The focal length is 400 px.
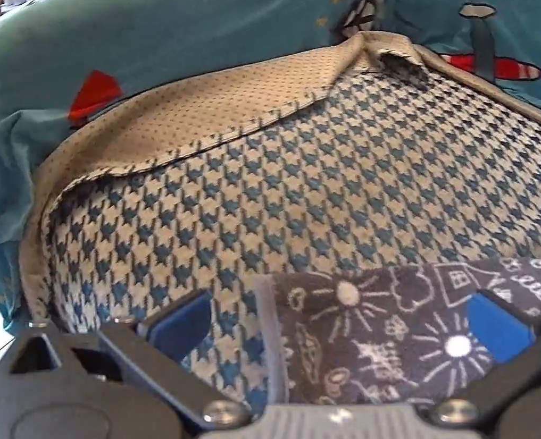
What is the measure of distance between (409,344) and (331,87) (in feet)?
1.004

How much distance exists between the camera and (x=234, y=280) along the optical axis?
27.5 cm

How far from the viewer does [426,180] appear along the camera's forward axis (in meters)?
0.342

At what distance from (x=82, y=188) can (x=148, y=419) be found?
317 millimetres

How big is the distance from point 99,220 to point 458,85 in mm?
453

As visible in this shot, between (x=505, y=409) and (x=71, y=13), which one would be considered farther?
(x=71, y=13)

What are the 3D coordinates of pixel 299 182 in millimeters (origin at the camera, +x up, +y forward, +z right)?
(32, 338, 24)

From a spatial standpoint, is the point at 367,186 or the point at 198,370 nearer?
the point at 198,370

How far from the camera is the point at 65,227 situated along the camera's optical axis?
313 mm

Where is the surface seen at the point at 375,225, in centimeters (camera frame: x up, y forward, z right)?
(-0.5, 30.8, 8.3)

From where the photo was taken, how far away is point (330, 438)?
55 mm

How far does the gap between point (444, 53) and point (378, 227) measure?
1.140 ft

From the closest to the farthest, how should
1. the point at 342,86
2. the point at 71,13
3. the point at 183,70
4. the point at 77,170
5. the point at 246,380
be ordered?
1. the point at 246,380
2. the point at 71,13
3. the point at 77,170
4. the point at 183,70
5. the point at 342,86

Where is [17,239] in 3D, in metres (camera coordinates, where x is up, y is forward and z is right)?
(-0.020, 0.301, -0.226)

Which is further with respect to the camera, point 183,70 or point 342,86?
point 342,86

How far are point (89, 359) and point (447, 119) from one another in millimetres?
419

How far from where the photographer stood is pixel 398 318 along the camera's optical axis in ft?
0.795

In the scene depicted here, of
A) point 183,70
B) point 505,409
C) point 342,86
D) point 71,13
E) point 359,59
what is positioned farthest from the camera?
point 359,59

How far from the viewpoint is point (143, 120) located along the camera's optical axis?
37.4 centimetres

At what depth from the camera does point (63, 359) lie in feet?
0.246

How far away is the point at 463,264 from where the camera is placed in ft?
0.859

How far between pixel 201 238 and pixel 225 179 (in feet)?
0.207

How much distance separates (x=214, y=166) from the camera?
351 millimetres
